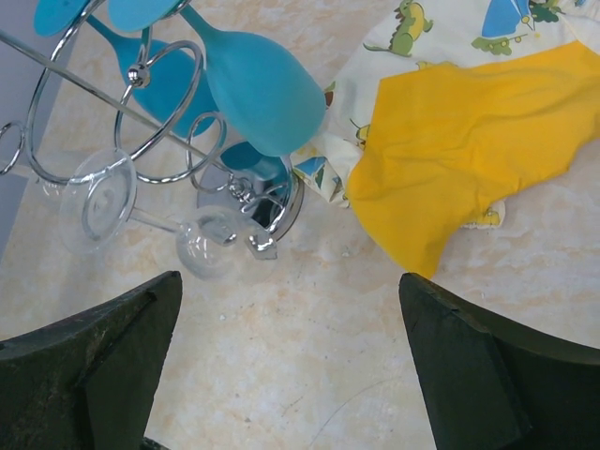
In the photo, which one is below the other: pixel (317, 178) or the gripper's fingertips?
the gripper's fingertips
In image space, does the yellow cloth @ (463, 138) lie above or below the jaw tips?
above
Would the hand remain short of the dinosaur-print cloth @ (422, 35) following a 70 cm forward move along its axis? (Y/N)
N
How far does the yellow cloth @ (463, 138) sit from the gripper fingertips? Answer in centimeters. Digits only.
27.2
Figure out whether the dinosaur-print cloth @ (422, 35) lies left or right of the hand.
right
